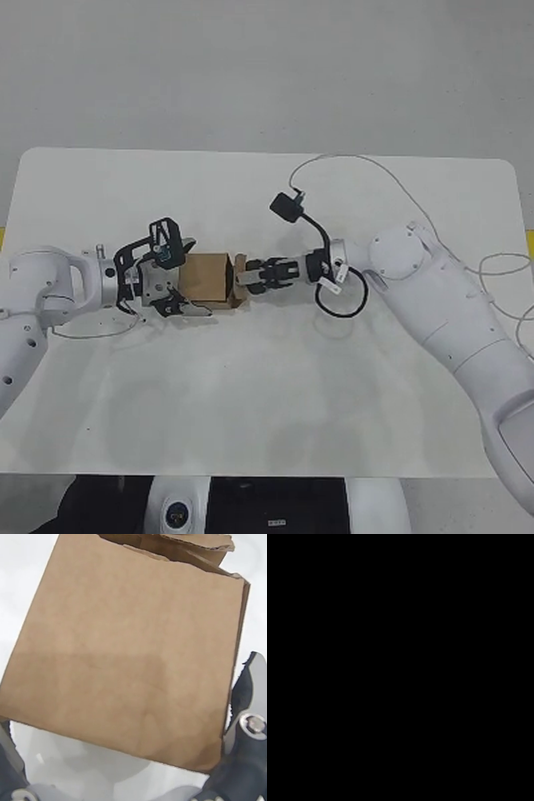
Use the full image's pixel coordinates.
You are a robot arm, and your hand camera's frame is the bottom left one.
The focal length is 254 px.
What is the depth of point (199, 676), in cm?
9.1
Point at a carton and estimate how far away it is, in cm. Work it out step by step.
Pixel: (126, 656)
Edges: (31, 603), (235, 661)
Span in the image = √((235 - 31)² + (661 - 603)²) = 212 px
True span ≈ 8.0 cm
Distance from the camera = focal length · true span / span in the image = 254 · 8.0 / 212 = 9.6 cm
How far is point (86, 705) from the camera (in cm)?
8.4
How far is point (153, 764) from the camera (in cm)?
15.5
